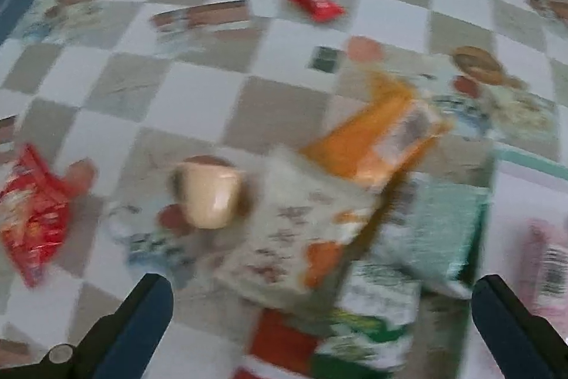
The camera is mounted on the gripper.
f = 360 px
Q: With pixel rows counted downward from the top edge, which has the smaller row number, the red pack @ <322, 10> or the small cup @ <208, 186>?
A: The red pack
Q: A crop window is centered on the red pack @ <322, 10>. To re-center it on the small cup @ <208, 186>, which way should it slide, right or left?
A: Left
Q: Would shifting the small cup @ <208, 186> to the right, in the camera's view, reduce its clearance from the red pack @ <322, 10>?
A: Yes
